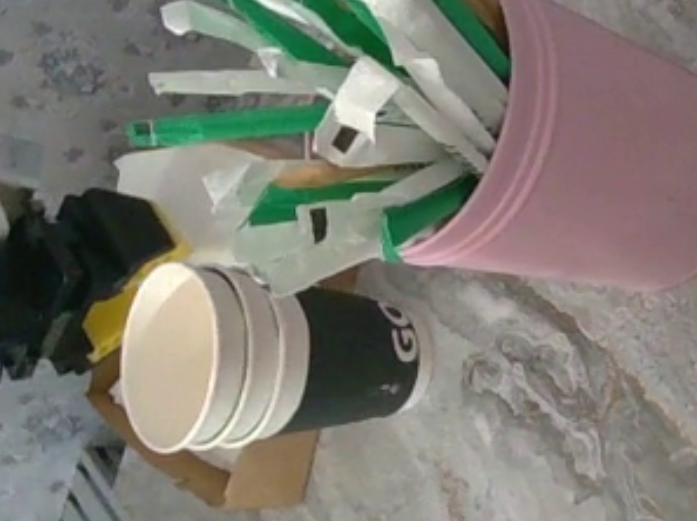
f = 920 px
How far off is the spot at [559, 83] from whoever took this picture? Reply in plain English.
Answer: The camera is separated from the spot at [559, 83] by 28.6 cm.
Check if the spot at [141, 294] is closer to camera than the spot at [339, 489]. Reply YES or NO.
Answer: YES
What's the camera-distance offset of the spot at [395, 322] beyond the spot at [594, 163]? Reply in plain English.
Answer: Relative to the camera, the spot at [395, 322] is deeper than the spot at [594, 163] by 19.5 cm.
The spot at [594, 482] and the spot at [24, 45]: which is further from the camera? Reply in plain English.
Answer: From the camera's viewpoint, the farther of the spot at [594, 482] and the spot at [24, 45] is the spot at [24, 45].
